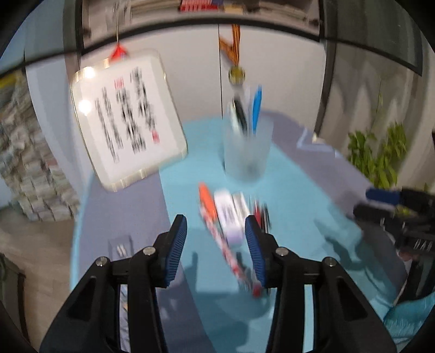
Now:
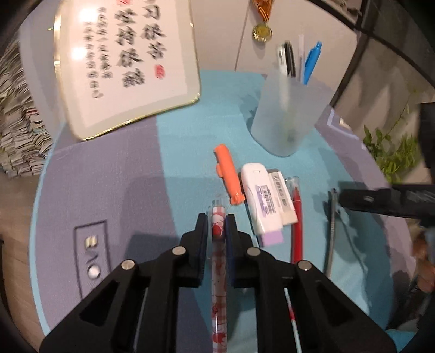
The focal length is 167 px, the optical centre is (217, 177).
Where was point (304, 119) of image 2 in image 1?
[252, 155]
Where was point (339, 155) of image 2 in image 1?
[307, 170]
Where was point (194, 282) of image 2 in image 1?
on the gripper
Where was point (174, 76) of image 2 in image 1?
[166, 140]
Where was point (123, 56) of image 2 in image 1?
[128, 131]
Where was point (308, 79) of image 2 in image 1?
[256, 122]
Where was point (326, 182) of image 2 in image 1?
[289, 196]
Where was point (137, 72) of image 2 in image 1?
[140, 141]
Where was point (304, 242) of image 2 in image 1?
hidden
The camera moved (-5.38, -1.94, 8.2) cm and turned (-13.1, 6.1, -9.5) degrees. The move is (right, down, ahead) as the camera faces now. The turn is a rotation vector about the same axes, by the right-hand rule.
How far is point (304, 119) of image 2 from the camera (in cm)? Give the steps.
Same point in image 1: (252, 155)
Lens distortion: too large to triangulate
Depth ≈ 14.6 cm
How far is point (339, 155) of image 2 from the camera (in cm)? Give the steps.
Same point in image 1: (307, 170)
Lens distortion: too large to triangulate
Depth ≈ 22.2 cm
